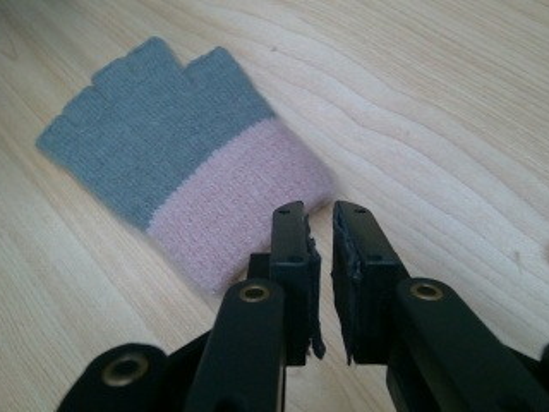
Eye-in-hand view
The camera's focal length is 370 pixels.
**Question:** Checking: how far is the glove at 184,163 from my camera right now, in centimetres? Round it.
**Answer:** about 19 centimetres

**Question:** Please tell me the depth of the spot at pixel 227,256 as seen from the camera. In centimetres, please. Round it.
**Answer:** about 16 centimetres

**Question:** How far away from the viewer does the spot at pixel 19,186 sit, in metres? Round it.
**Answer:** about 0.21 metres

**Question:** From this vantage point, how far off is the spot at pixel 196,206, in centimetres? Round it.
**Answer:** about 18 centimetres

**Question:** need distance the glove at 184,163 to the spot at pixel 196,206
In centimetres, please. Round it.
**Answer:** about 3 centimetres

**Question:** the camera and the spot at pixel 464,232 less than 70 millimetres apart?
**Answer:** no

